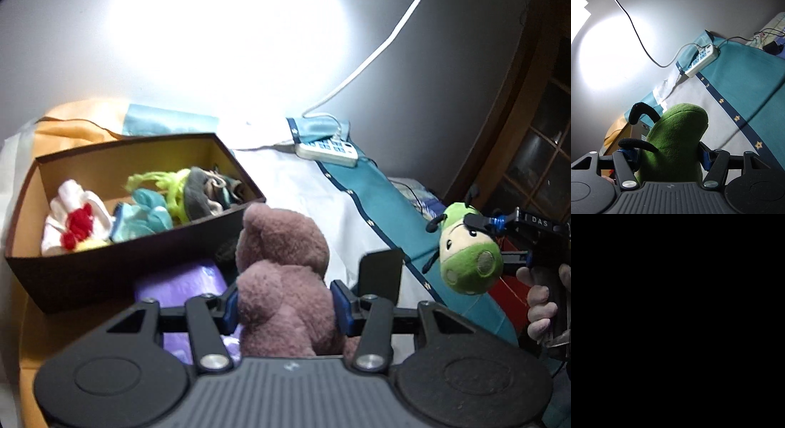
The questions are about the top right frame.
**Question:** Which is closer to where the photo was taken from, the spot at (675, 73) or the green bug plush located at (677, 142)?
**Answer:** Closer: the green bug plush located at (677, 142)

**Question:** Guess how far the spot at (616, 170) is from the lens. Give it in mm.
**Answer:** About 65 mm.

**Question:** If I'm looking through this camera, how far away is the spot at (600, 164), in mm?
**Answer:** The depth is 78 mm.

**Question:** Tell me how far it is between the spot at (675, 73) and the green bug plush located at (677, 142). Give it in mm.
**Answer:** Estimated: 562 mm.

**Question:** which of the spot at (598, 6) and the spot at (693, 202) does the camera see from farther away
**Answer:** The spot at (598, 6), I'd say.

**Question:** Is the spot at (614, 93) nearer the camera than the spot at (735, 154), or is it the reverse?
**Answer:** The spot at (735, 154) is closer to the camera.

